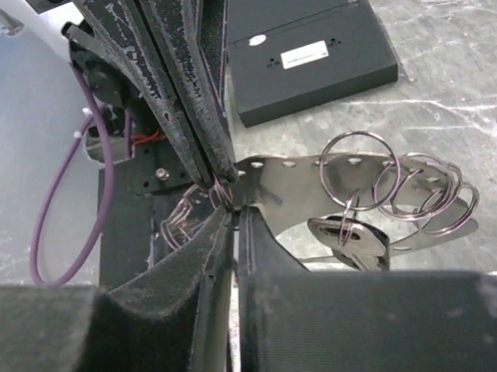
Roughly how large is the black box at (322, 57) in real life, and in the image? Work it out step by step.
Real size ≈ 15.8 cm
Edge pixels: (233, 85), (386, 38)
Apparent size = √((386 − 233)² + (85 − 38)²) = 160 px
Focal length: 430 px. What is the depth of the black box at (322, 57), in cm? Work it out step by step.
Depth = focal length × real size ÷ apparent size = 430 × 15.8 ÷ 160 = 42.5 cm
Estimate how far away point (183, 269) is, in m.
0.089
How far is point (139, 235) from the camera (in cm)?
41.6
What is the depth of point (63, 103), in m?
0.545
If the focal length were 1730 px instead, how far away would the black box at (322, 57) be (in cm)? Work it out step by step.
Depth = focal length × real size ÷ apparent size = 1730 × 15.8 ÷ 160 = 170.8 cm
